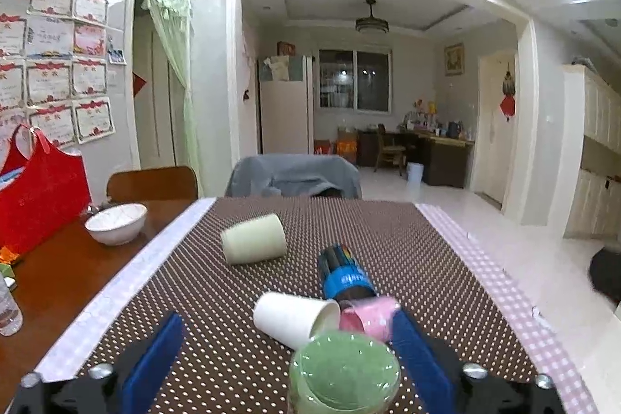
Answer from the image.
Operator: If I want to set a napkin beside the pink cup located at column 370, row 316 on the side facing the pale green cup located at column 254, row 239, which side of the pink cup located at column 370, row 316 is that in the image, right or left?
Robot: left
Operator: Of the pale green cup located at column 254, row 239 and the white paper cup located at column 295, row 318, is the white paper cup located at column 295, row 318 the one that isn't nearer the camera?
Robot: no
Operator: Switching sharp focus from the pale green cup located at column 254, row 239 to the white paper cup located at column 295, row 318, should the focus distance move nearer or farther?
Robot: nearer
